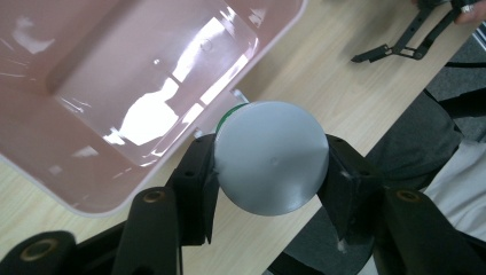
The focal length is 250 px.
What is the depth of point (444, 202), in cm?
37.0
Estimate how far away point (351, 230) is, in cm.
7.6
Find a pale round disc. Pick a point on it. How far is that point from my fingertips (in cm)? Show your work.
Where the fingertips would meet: at (264, 154), depth ≈ 11.4 cm
Pale round disc: at (271, 144), depth ≈ 8.6 cm
Ahead = object depth − fingertip depth = 8.6 − 11.4 = -2.8 cm
Right of the fingertips ≈ 0.0 cm
Down from the fingertips ≈ -0.5 cm
Straight-line distance = √(ahead² + right² + down²) = √((-2.8)² + 0.0² + (-0.5)²) = 2.8 cm
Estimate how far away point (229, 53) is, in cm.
28.5
